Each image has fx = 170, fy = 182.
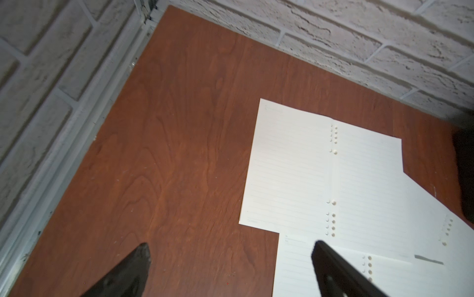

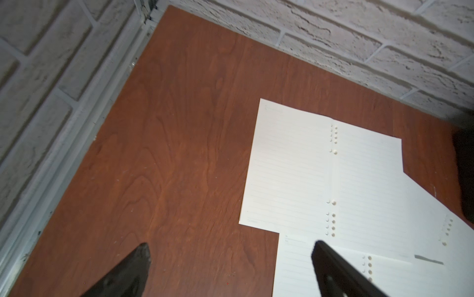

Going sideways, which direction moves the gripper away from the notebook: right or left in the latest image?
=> left
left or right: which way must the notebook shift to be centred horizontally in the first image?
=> left
